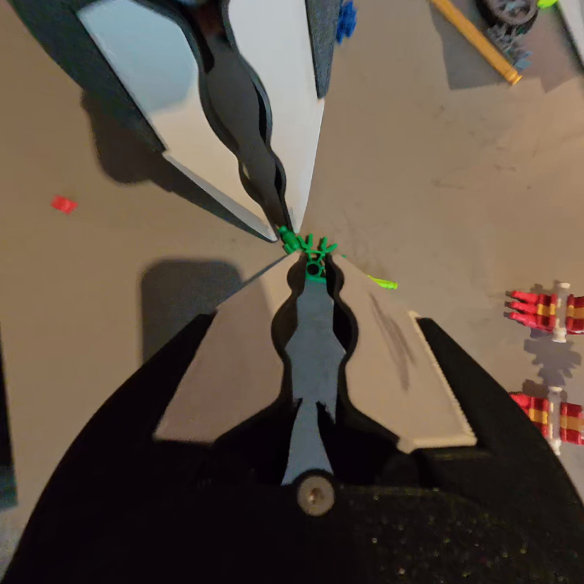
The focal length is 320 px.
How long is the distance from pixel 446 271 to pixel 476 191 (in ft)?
0.188

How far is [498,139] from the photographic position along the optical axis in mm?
198

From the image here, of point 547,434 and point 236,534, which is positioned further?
point 547,434

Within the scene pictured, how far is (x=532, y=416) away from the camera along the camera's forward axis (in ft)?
0.527

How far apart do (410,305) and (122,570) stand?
160mm

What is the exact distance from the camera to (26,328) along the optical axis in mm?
157

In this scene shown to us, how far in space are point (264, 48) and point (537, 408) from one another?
20.7 centimetres

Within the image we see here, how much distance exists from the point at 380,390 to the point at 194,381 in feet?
0.141

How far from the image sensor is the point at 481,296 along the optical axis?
0.180m

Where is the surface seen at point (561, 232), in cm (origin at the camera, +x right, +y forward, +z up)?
(17.2, 19.1, 3.8)

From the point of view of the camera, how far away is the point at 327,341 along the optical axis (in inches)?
6.63

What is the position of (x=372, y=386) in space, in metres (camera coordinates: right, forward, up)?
(0.019, 0.073, -0.022)

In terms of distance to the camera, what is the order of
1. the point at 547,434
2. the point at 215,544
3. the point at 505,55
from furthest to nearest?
1. the point at 505,55
2. the point at 547,434
3. the point at 215,544

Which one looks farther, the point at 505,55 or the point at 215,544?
the point at 505,55

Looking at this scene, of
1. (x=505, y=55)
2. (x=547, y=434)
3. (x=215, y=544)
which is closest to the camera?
(x=215, y=544)

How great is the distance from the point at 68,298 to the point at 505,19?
31.3cm

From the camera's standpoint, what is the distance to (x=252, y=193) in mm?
150

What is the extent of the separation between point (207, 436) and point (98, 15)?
0.381 feet

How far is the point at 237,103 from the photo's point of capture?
18.5 centimetres

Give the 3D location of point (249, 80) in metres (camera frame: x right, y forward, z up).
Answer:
(-0.024, 0.187, 0.122)

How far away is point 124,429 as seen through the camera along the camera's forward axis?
0.224ft

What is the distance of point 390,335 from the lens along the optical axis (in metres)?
0.087
